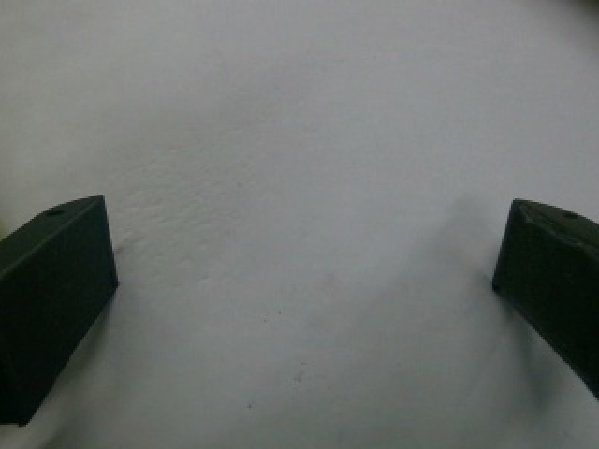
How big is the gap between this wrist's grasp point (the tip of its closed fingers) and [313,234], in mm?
6

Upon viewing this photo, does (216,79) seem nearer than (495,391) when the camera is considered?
No

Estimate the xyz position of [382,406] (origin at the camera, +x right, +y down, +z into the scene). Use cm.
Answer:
(1.8, 4.0, 9.0)

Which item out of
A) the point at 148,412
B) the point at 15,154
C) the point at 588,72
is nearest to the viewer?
the point at 148,412

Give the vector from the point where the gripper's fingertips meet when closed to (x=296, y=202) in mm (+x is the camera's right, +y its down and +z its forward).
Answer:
(-5, -8, -3)

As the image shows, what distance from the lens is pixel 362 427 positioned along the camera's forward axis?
8.8cm

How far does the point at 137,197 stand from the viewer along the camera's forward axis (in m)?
0.106

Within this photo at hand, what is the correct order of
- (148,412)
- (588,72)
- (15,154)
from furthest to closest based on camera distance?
(588,72) → (15,154) → (148,412)

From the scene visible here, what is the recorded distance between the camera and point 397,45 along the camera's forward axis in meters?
0.137

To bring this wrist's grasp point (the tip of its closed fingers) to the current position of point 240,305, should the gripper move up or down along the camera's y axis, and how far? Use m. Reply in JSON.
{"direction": "down", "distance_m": 0.017}

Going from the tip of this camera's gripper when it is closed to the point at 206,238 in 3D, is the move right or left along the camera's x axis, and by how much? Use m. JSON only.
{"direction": "left", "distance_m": 0.028}

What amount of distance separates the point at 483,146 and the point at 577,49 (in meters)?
0.059

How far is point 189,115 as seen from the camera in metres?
0.118

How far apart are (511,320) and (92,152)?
11.8 cm

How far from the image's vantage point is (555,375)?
3.79 inches

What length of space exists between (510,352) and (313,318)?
0.047m

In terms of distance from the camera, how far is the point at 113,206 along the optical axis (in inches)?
4.10

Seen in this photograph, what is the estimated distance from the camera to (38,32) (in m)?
0.126

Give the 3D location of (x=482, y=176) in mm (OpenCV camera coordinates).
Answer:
(52, -14, 118)

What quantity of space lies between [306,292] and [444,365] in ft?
0.117

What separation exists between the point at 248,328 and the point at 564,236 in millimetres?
66

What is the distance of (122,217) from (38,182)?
0.086 ft

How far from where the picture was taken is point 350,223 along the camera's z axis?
0.354ft

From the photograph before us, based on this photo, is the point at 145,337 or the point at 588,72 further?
the point at 588,72

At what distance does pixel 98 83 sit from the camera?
12.0 cm

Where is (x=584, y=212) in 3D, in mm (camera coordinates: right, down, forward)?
(79, -3, 116)

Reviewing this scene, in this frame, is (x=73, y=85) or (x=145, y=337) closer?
(x=145, y=337)
